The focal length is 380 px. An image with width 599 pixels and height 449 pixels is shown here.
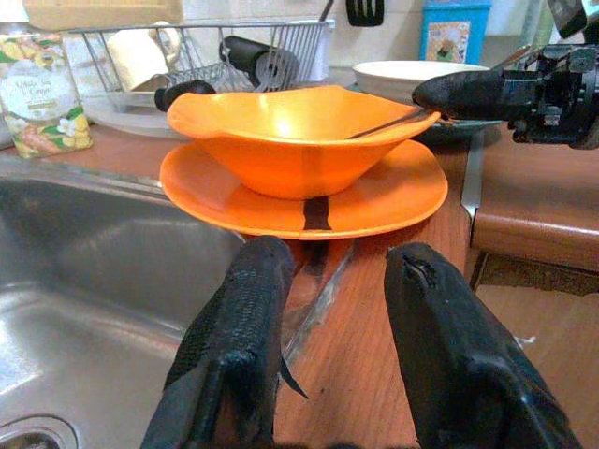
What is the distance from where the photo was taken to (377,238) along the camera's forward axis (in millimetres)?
242

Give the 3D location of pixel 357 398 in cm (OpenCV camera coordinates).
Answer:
(2.1, 6.7, 14.8)

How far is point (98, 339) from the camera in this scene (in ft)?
1.227

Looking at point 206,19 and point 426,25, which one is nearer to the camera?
point 426,25

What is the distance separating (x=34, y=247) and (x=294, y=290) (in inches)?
12.68

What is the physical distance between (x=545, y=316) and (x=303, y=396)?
276 millimetres

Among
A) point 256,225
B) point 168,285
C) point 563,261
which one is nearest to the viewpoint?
point 256,225

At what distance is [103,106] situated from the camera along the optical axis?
508 mm

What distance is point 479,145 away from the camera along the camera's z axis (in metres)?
0.400

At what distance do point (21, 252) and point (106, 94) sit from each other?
271mm

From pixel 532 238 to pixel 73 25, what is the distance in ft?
2.089

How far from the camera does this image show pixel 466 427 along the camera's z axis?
0.204 ft

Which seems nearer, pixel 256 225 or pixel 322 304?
pixel 322 304

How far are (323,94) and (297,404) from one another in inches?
11.12

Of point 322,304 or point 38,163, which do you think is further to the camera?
point 38,163

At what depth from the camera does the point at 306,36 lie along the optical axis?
60.5 cm

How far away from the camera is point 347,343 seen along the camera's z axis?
6.76 inches

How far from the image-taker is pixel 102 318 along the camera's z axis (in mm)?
385

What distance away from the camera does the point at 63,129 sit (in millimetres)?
405

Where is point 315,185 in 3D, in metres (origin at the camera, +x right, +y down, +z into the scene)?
(0.008, -0.027, 0.243)

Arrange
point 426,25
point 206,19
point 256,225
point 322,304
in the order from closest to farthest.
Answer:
point 322,304
point 256,225
point 426,25
point 206,19

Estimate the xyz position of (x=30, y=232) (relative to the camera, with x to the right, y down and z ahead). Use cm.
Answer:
(-27.0, 0.5, 36.9)

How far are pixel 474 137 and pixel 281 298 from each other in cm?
41.0
